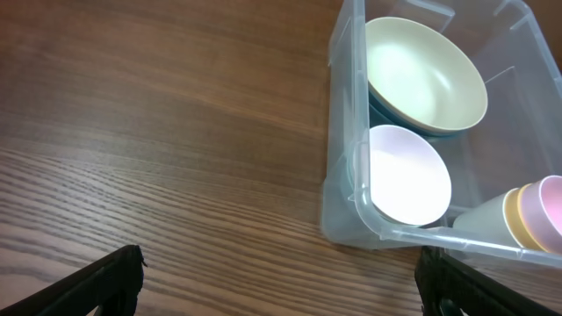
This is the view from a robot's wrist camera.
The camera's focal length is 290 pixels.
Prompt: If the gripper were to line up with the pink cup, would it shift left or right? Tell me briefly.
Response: right

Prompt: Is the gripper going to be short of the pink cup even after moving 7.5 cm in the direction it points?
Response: yes

